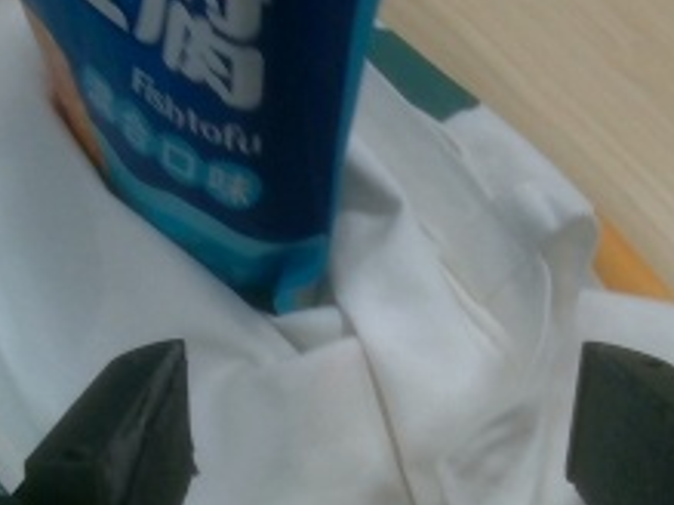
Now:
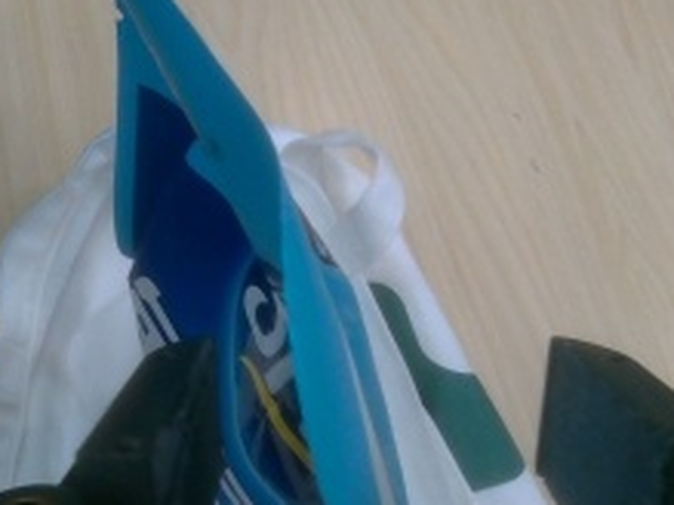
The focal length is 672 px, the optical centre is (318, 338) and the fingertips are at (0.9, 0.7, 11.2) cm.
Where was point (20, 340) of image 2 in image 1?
out of view
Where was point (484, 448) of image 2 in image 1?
[431, 88]
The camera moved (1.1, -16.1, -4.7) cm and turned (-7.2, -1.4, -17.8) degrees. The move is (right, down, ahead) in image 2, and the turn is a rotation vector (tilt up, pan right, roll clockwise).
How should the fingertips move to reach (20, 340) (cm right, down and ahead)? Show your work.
In image 1: out of view, so can't triangulate
Depth: about 27.0 cm
Right of the camera = (x - centre x) * depth / focal length = (20 - 318) * 27.0 / 672 = -12.0 cm
Down from the camera = (y - centre y) * depth / focal length = (340 - 338) * 27.0 / 672 = 0.1 cm
From the fingertips = (right, down, depth) - fingertips = (-12.0, 0.1, 27.0) - (0.9, 0.7, 11.2) = (-12.9, -0.6, 15.8) cm
Between the fingers? no
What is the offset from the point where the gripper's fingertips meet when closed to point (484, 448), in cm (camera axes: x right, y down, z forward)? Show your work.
In image 1: (431, 88)
Lens distortion: small
With the camera's turn undone = (431, 88) rotated by (7.2, 1.4, 17.8) degrees = (543, 39)
Disparity in y = 39 - 448 = -409 px
Pixels from centre = 39 - 338 = -299 px
Depth = (focal length * move down - pixels from centre * move ahead) / disparity = (672 * (-16.1) - (-299) * (-4.7)) / (-409) = (-10819.2 - 1405.3) / (-409) = -12224.5 / (-409) = 29.9 cm
Right of the camera = (x - centre x) * depth / focal length = (484 - 318) * 29.9 / 672 = 7.4 cm
Down from the camera = (y - centre y) * depth / focal length = (448 - 338) * 29.9 / 672 = 4.9 cm
From the fingertips = (right, down, depth) - fingertips = (7.4, 4.9, 29.9) - (0.9, 0.7, 11.2) = (6.5, 4.2, 18.7) cm
Between the fingers? no
